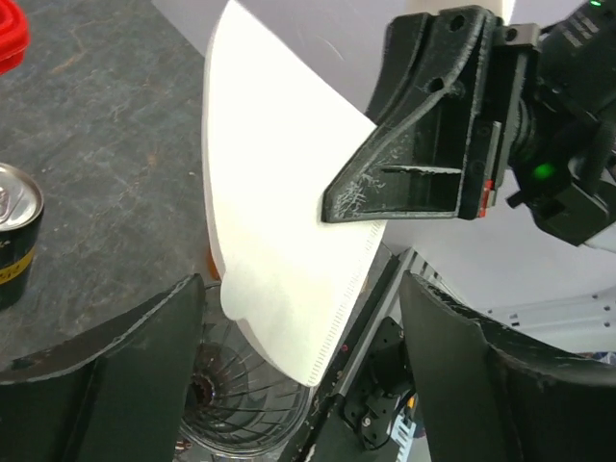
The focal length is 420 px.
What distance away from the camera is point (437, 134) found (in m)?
0.21

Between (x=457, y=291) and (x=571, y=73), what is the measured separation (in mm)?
654

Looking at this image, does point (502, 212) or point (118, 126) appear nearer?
point (118, 126)

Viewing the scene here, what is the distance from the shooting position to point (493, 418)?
0.08m

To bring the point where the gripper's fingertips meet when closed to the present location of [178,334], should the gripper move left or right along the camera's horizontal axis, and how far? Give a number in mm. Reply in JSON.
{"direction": "left", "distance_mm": 34}

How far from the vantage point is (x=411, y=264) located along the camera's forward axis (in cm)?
80.1

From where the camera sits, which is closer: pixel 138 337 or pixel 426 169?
pixel 138 337

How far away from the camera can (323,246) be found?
0.597ft

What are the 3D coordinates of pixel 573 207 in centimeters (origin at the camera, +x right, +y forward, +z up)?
(17.9, 27.9, 1.6)

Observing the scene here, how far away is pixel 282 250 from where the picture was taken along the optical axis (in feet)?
0.55

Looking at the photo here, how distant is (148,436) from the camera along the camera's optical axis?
9.5 centimetres

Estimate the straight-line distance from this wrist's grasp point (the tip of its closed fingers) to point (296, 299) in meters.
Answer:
0.03

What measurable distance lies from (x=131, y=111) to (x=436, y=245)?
585 mm

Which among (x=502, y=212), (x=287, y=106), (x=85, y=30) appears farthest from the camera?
(x=502, y=212)

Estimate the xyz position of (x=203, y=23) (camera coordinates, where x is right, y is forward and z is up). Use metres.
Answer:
(-0.200, 0.790, 0.397)

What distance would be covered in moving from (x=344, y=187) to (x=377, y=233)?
4.0 centimetres

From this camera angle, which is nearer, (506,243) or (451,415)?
(451,415)

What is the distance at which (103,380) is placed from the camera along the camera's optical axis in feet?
0.24

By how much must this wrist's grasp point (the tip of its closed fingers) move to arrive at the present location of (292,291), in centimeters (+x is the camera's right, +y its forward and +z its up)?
(-0.5, 2.5, -0.6)

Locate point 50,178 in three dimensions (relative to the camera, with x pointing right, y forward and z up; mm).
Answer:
(-289, 462, 59)

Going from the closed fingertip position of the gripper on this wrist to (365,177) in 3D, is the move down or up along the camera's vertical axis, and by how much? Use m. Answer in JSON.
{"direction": "up", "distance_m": 0.042}

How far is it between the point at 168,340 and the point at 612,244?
35.2 cm

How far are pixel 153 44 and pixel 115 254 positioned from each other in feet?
1.37

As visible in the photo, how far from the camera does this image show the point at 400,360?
0.54m

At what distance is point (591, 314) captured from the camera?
0.44 m

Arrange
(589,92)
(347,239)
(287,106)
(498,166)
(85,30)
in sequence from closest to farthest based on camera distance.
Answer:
1. (287,106)
2. (347,239)
3. (498,166)
4. (589,92)
5. (85,30)

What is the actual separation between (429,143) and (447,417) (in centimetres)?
14.2
